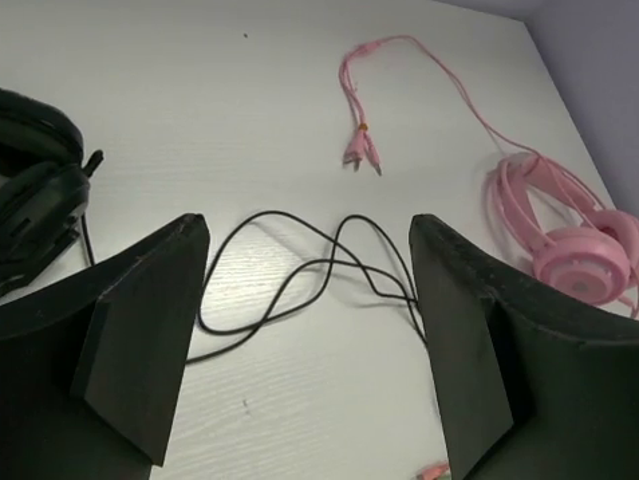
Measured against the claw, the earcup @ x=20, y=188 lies left.
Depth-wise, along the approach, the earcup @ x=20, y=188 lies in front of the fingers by 11.9 centimeters.
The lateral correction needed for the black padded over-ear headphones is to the left.
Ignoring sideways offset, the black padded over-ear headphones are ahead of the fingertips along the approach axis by 15.9 centimeters.
